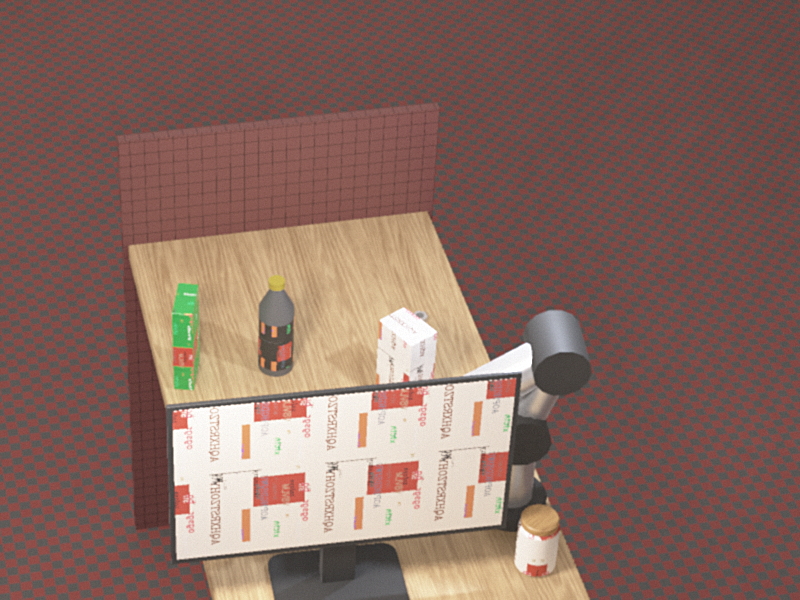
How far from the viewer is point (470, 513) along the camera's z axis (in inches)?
141.44

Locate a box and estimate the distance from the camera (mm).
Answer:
[405, 348], 3916 mm

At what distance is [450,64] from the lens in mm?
6315

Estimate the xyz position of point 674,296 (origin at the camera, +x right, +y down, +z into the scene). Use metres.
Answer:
(0.692, -0.009, 5.546)

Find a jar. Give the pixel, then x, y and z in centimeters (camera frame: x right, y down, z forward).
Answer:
(537, 540), at (22.7, 39.7, 363.0)

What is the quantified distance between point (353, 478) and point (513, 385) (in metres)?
0.299

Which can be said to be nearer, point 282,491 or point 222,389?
point 282,491

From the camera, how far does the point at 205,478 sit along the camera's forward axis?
11.243ft

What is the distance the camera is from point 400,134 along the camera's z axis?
4.320 meters

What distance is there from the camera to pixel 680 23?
21.460 ft

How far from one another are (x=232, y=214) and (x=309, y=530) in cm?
98.2

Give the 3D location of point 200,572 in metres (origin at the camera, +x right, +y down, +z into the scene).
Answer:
(-0.430, 0.588, 4.745)

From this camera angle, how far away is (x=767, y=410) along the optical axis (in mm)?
5230

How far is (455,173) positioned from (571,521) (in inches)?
51.92

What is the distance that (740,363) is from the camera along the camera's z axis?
210.95 inches

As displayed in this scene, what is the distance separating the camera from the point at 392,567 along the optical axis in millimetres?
3680

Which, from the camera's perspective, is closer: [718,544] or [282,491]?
[282,491]

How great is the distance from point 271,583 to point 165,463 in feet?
3.707
